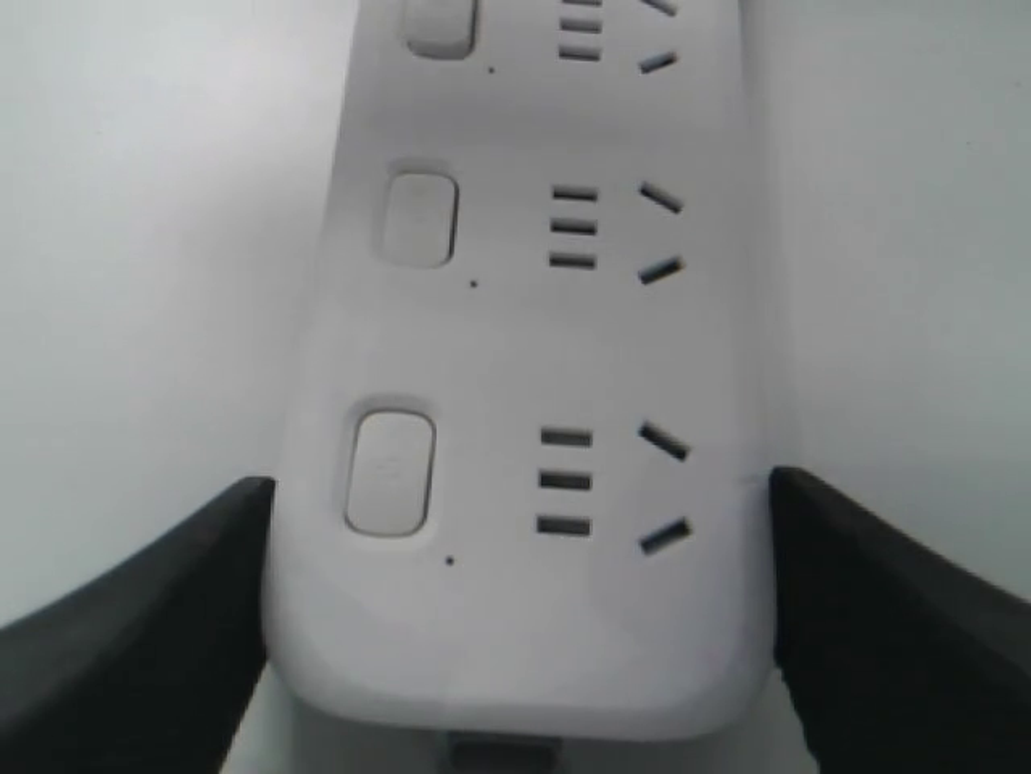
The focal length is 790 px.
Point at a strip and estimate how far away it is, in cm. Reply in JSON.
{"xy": [516, 613], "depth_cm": 9.9}
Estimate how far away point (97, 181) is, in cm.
16.6
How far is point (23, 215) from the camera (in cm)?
16.3
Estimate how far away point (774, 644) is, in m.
0.11
